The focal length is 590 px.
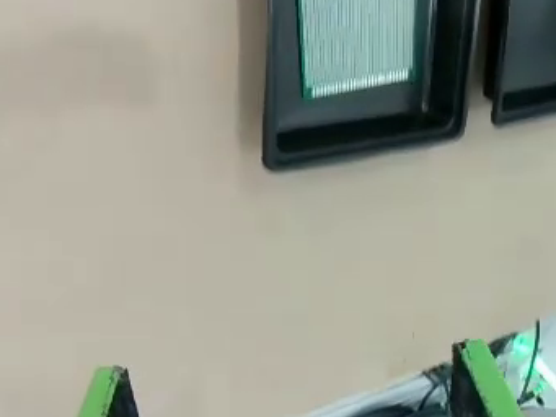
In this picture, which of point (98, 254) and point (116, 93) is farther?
point (98, 254)

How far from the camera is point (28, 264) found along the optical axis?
316 millimetres

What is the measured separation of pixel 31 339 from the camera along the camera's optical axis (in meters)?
0.34

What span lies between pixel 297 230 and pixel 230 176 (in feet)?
0.21

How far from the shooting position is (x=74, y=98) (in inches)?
11.28

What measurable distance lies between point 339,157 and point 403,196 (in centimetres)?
8.7

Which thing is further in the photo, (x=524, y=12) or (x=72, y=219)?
(x=524, y=12)

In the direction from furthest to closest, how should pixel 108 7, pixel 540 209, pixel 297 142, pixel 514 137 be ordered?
pixel 540 209 > pixel 514 137 > pixel 297 142 > pixel 108 7

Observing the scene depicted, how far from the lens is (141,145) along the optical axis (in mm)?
312

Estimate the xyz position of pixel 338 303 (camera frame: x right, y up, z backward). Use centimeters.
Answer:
(4.3, -6.9, -42.3)

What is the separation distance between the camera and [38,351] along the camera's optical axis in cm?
34.3

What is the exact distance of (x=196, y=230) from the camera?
1.149 ft

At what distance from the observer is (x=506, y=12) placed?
330mm

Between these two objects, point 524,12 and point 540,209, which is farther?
point 540,209

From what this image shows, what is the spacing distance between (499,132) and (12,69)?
33.0 cm

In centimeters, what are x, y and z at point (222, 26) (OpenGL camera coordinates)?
(-3.0, 9.6, -30.0)

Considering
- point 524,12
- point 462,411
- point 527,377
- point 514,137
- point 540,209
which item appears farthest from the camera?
point 527,377

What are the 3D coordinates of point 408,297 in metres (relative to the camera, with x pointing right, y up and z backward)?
(0.102, -0.070, -0.452)

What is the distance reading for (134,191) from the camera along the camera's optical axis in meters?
0.32

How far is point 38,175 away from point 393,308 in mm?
284

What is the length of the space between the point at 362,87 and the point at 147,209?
147 mm

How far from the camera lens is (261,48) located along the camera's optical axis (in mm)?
315

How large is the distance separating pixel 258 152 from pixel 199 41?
0.249 ft
